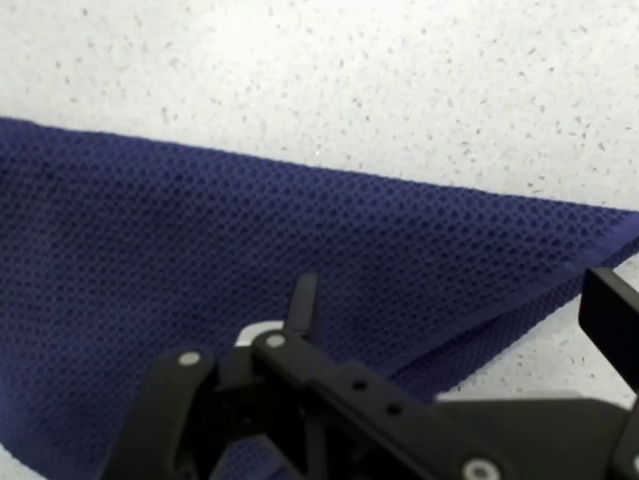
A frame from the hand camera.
1. In this picture, how far from the camera is the spot at (600, 257), in m? Round it.
0.19 m
2. How far apart, point to point, are the spot at (16, 241) and the spot at (347, 255), in m? Round it.
0.16 m
3. How far off is the spot at (16, 241) from whoever took this picture, in m? Round it.
0.24 m
